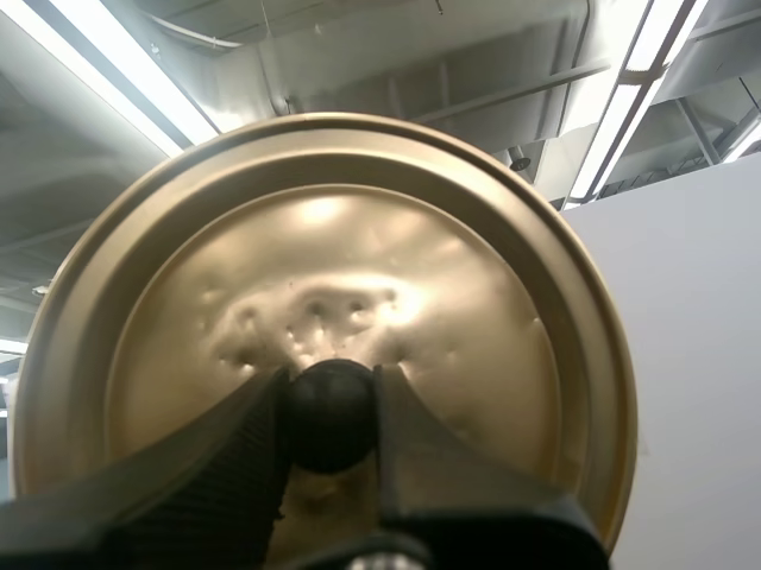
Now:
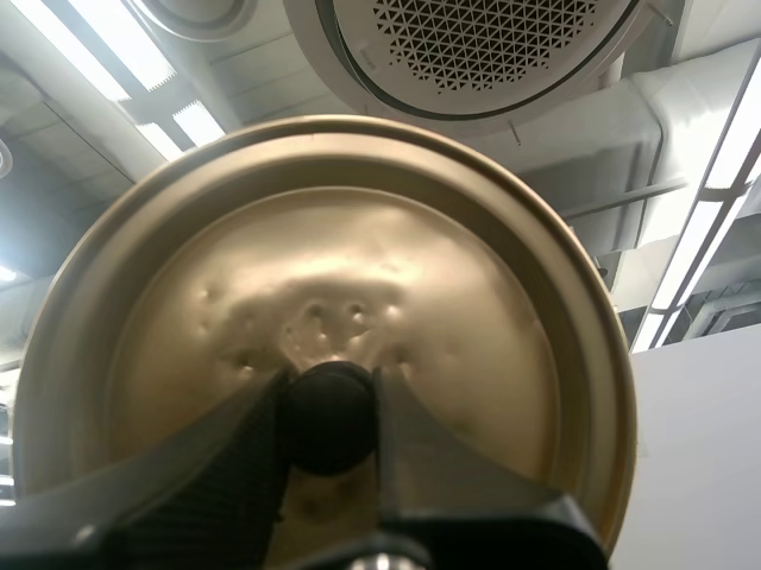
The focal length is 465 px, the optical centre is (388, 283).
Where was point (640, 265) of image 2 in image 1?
[561, 155]
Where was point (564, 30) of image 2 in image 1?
out of view
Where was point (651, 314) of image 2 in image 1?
[568, 203]
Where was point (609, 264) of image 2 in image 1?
[532, 153]
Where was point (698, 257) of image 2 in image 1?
[613, 146]
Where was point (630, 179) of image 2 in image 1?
[556, 61]
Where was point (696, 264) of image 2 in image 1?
[611, 153]
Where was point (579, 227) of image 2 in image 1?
[505, 113]
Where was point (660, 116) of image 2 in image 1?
out of view
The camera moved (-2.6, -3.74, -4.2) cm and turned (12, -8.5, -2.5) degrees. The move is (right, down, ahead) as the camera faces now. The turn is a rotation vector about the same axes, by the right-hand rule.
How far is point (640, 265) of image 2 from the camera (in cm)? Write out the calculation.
In image 1: (561, 155)
Lens distortion: small
Corrected for the turn = (561, 155) rotated by (-12, 8.5, 2.5) degrees = (641, 260)
Disparity in y = 260 - 265 = -5 px, too small to triangulate
Depth ~ 254.6 cm
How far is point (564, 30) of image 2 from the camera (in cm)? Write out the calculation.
In image 1: out of view, so can't triangulate
Depth ~ 116.9 cm
